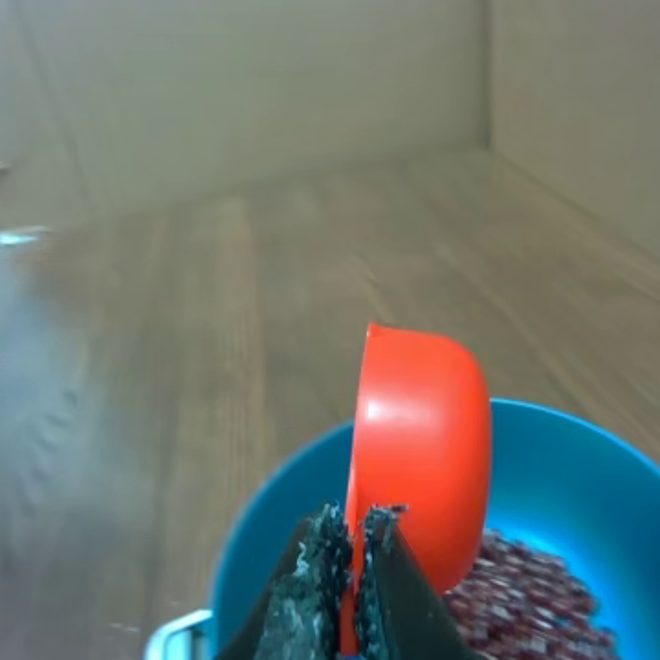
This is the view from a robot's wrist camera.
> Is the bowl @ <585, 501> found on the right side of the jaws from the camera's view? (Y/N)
Y
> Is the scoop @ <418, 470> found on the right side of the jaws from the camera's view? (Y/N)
Y
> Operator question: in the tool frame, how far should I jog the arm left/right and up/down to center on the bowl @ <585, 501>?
9.2 centimeters right and 9.8 centimeters down
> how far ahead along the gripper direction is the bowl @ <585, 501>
12.4 centimeters
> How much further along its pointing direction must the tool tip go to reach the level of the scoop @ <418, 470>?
1.7 centimeters
